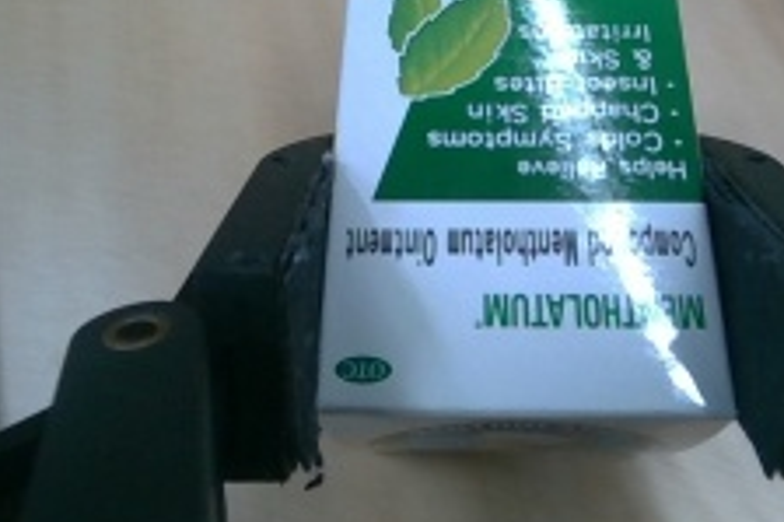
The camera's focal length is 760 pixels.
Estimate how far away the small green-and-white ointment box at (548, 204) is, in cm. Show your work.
Physical size: about 4.0 cm
Edge pixels: (334, 204), (701, 204)
Apparent size = 701 - 334 = 367 px
Depth = focal length * physical size / apparent size = 760 * 4.0 / 367 = 8.3 cm
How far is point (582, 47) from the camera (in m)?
0.09
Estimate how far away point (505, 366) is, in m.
0.07
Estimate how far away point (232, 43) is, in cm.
15.8
